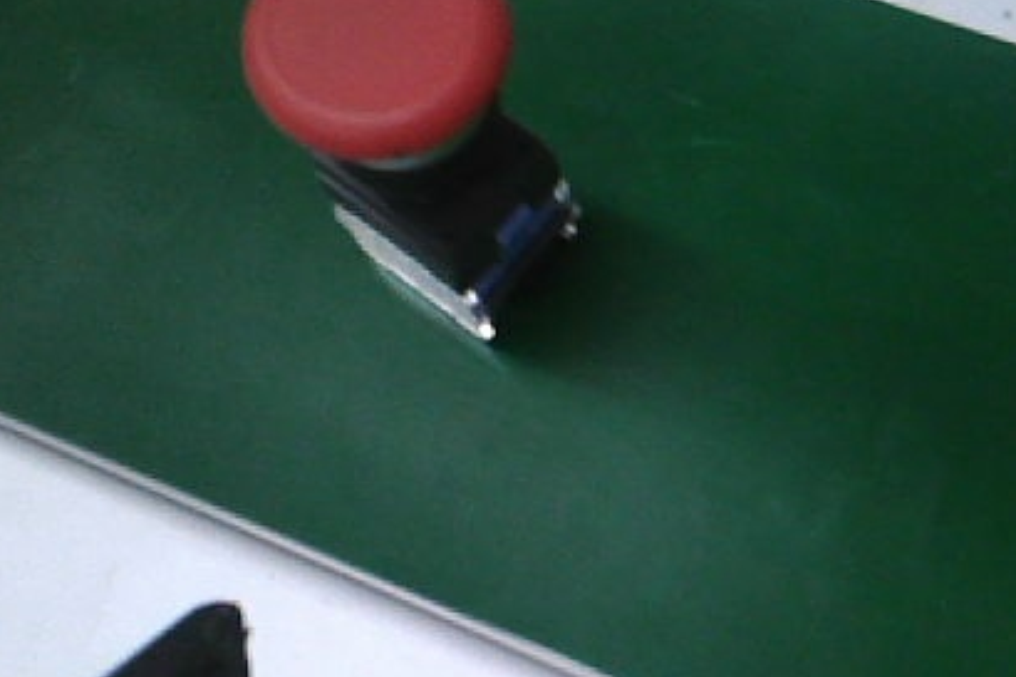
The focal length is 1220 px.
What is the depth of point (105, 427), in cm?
23.1
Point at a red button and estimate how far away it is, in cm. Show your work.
Position in the image: (380, 28)
Edges: (244, 38), (511, 38)
Span in the image = 511 − 244 = 267 px
Real span ≈ 3.6 cm
Depth = focal length × real span / span in the image = 1220 × 3.6 / 267 = 16.4 cm
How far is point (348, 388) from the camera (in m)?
0.23
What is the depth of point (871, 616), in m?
0.22
